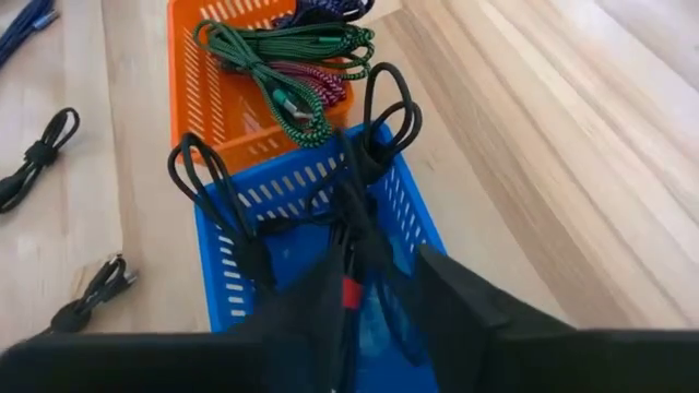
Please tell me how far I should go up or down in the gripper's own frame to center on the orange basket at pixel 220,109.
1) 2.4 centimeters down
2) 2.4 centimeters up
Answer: 2
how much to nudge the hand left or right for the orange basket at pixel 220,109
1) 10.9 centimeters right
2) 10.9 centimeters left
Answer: 2
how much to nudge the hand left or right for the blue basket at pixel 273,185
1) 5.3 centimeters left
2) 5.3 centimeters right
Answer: 1
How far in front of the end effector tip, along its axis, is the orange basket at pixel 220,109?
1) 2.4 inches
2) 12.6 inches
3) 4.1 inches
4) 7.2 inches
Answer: 4
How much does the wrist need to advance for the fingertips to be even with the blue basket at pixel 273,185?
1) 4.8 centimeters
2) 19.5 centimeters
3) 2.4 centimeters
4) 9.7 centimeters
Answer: 4
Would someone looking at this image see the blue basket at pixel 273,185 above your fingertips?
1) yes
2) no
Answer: 1
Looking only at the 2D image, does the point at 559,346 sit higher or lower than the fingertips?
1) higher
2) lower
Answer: 2
